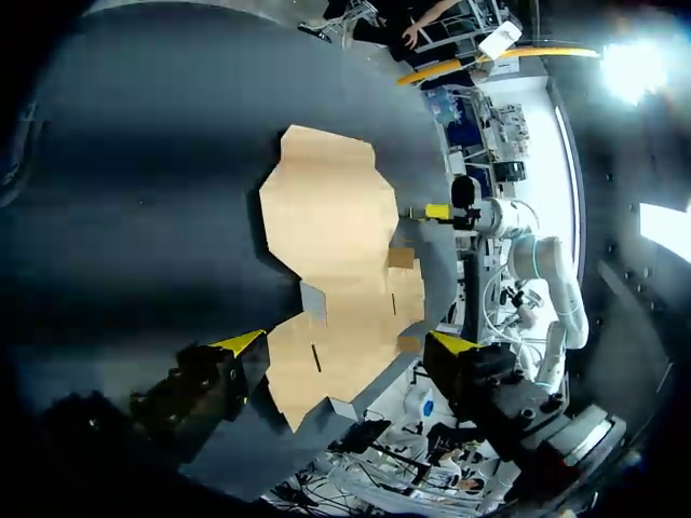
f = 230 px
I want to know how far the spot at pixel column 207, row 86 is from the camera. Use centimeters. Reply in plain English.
The camera sees the spot at pixel column 207, row 86 at a depth of 15.6 centimeters.

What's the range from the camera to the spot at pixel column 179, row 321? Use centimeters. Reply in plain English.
The depth of the spot at pixel column 179, row 321 is 15.1 centimeters.

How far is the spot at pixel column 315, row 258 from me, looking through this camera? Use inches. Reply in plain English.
The range from the camera to the spot at pixel column 315, row 258 is 10.6 inches.

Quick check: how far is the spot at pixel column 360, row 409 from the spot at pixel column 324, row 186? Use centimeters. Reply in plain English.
The direct distance between the spot at pixel column 360, row 409 and the spot at pixel column 324, row 186 works out to 37.1 centimeters.

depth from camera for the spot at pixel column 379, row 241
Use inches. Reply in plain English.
The camera sees the spot at pixel column 379, row 241 at a depth of 14.6 inches.

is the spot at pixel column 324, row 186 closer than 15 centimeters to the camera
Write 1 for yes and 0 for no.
0

